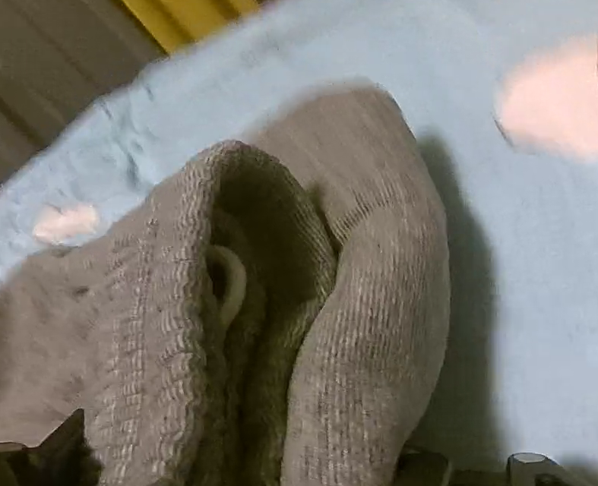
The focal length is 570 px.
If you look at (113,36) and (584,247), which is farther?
(113,36)

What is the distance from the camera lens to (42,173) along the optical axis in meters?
0.473

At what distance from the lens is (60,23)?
98.2cm

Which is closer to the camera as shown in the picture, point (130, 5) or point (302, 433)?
point (302, 433)

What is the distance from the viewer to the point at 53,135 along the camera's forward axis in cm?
115.7

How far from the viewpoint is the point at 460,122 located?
0.215 meters

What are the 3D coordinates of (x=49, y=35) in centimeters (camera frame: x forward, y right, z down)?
(99.6, -48.3, -43.0)

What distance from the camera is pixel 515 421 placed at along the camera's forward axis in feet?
0.454

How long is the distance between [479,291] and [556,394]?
4.3cm

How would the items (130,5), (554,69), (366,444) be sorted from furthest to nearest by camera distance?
(130,5)
(554,69)
(366,444)

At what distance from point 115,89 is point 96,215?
0.844 m

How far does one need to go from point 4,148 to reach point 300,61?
109.6 centimetres

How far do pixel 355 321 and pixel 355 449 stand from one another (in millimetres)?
24

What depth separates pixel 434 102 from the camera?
0.757 feet

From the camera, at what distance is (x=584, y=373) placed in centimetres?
13.5

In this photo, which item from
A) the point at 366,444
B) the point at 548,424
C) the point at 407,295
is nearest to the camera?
the point at 366,444

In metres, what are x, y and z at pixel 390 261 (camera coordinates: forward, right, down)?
(0.108, 0.018, 0.003)

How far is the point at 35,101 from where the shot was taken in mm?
1094

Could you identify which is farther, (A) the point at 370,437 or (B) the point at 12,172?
(B) the point at 12,172

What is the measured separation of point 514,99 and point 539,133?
23mm

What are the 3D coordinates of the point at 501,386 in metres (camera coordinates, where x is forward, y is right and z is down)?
(0.147, 0.058, 0.038)

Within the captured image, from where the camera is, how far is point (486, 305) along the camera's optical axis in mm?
164

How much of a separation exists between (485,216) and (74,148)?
379 millimetres
